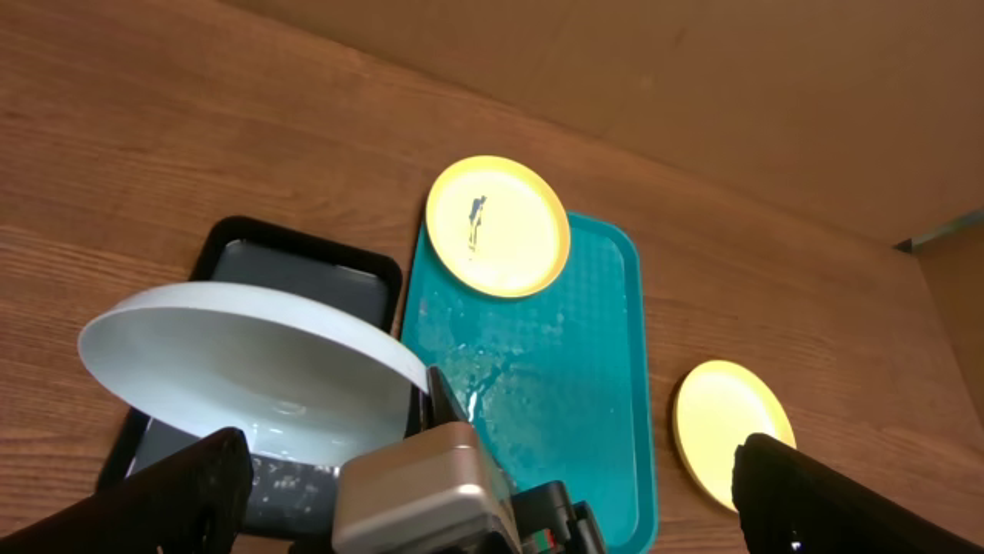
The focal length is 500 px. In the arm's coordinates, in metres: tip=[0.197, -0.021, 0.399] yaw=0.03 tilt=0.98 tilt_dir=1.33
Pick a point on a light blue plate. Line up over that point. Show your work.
Light blue plate: at (246, 370)
Spot straight below the gripper: (434, 473)
Offset right in the picture ≈ -0.060 m
Offset up in the picture ≈ 0.062 m
Picture right, in the arm's axes = (cos(yaw), sin(yaw)) = (cos(0.03), sin(0.03)) = (1.000, 0.030)
Picture up, in the arm's axes = (-sin(yaw), cos(yaw)) = (-0.030, 1.000)
Move = offset right · picture right + offset up · picture up = -0.060 · (1.000, 0.030) + 0.062 · (-0.030, 1.000) = (-0.062, 0.060) m
Target = tip + move = (0.197, -0.021) + (-0.062, 0.060) = (0.135, 0.039) m
Distance to move = √((-0.062)² + 0.060²) = 0.086 m
Lined up before the move (within 0.02 m)? 0.086 ≥ 0.02, so no
